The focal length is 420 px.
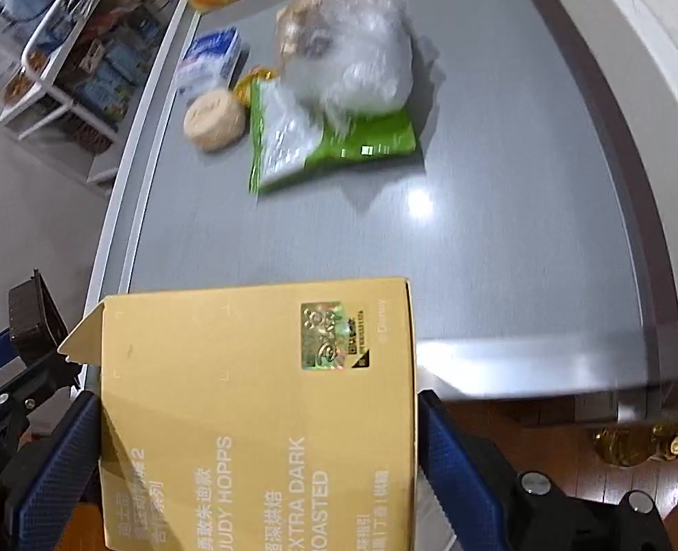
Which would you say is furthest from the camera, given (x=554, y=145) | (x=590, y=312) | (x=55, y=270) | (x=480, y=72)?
(x=55, y=270)

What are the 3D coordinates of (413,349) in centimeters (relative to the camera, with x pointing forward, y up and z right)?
(9.7, -1.7, 1.8)

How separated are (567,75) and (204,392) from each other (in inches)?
11.54

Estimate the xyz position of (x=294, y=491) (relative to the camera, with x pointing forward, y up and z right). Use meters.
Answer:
(0.089, -0.050, -0.009)

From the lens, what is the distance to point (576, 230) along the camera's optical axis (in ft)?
0.678

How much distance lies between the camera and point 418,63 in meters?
0.283

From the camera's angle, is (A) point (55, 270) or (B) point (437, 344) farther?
(A) point (55, 270)

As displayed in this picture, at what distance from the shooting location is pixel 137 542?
3.39 inches

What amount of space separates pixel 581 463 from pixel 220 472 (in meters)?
0.923

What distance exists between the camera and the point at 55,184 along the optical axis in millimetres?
706

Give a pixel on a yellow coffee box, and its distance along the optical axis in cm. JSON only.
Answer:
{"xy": [260, 424], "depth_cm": 9.3}

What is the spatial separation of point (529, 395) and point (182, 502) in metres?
0.163

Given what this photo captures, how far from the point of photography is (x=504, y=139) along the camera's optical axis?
24.0 centimetres

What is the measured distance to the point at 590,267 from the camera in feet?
0.649

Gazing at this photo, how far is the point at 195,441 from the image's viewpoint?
9.3 centimetres

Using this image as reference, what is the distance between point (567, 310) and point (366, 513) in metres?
0.160

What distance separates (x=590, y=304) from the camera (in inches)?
7.55
